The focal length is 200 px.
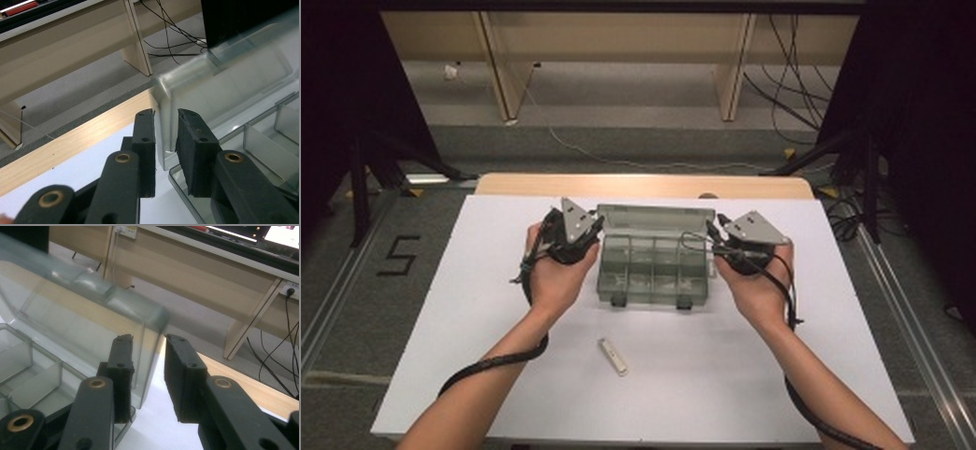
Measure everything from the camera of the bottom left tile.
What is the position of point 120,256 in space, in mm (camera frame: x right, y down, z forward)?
(-231, -657, 1615)

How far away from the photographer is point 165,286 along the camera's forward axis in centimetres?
161.2

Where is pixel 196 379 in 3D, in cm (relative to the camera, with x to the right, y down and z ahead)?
(1.7, 1.5, 7.6)

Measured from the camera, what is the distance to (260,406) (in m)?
0.325

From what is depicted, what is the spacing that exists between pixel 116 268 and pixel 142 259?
25.1 centimetres

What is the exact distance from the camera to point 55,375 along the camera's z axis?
216mm

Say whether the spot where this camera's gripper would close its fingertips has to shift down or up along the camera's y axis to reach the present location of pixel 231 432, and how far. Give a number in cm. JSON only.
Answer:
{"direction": "down", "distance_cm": 1.7}

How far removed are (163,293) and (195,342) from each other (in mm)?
931

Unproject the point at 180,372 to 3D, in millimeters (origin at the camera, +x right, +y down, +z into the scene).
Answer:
(12, 13, 79)

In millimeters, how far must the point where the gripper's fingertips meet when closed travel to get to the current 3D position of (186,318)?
2045

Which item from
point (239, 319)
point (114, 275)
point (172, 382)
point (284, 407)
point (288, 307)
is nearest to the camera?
point (172, 382)

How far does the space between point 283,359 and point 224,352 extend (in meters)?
0.633

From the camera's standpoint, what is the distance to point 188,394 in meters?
0.078

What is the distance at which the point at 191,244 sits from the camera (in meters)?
1.324

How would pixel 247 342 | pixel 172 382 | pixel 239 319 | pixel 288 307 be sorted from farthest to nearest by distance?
1. pixel 247 342
2. pixel 239 319
3. pixel 288 307
4. pixel 172 382

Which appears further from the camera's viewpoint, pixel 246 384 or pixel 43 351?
pixel 246 384

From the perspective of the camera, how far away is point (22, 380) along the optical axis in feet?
0.743

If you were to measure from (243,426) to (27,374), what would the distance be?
252mm

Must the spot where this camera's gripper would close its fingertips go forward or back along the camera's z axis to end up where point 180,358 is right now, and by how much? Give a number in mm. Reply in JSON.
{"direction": "back", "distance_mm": 32}

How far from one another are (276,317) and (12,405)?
5.174 feet

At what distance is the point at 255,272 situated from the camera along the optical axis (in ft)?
4.423

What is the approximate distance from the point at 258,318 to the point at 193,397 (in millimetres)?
1572

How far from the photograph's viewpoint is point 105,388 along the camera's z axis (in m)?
0.064

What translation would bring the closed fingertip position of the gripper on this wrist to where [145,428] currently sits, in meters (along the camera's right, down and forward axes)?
(-0.003, 0.096, 0.119)

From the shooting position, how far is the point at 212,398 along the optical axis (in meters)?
0.065

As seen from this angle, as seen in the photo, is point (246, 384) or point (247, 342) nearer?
point (246, 384)

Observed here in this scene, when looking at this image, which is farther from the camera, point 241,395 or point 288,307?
point 288,307
